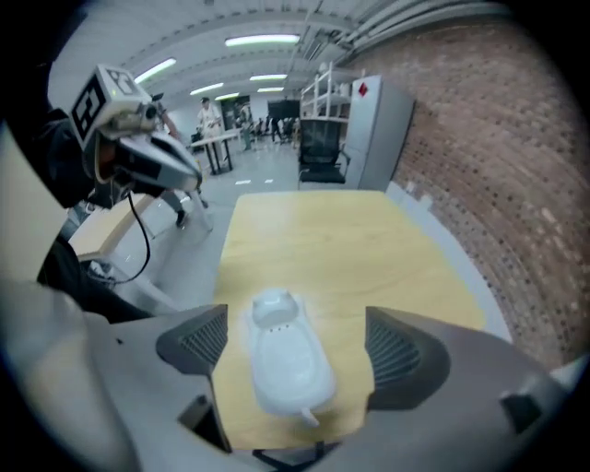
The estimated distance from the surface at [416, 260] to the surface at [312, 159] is 157.4cm.
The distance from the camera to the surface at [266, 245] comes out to 30.6cm.
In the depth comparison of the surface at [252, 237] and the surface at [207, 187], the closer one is the surface at [252, 237].
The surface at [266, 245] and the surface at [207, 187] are 230.0cm apart.
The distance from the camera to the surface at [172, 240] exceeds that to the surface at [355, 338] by 106.4cm.
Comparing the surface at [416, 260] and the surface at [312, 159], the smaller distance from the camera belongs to the surface at [416, 260].
